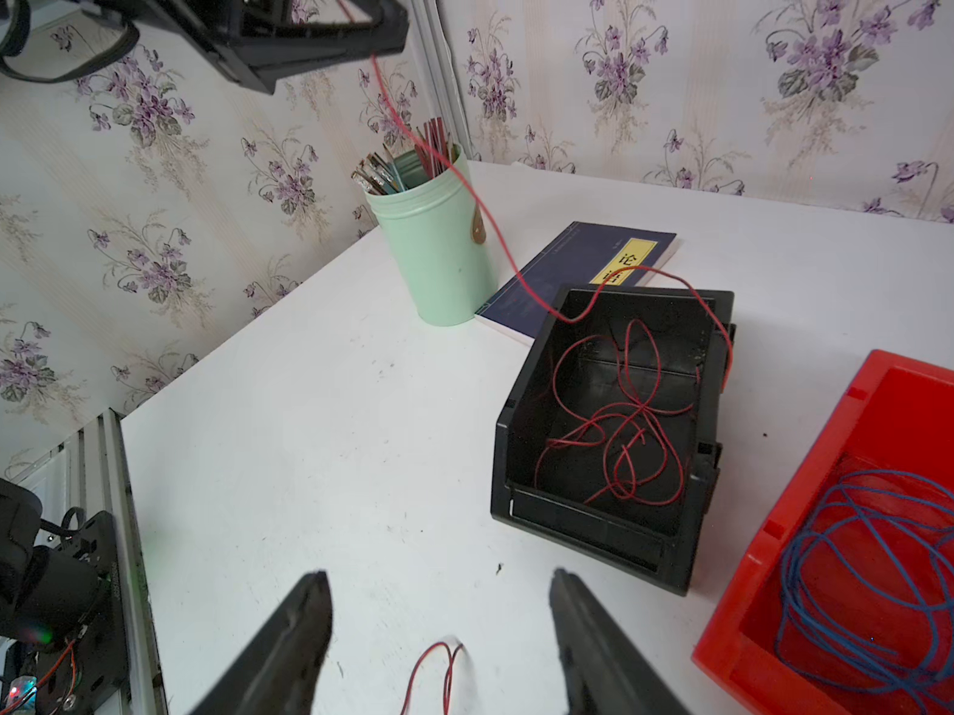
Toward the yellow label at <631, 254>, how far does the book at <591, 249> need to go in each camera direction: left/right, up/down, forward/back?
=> Right 3.0 centimetres, down 1.3 centimetres and back 3.2 centimetres
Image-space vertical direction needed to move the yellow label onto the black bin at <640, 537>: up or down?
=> Down
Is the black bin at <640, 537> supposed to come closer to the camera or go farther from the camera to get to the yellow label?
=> Farther
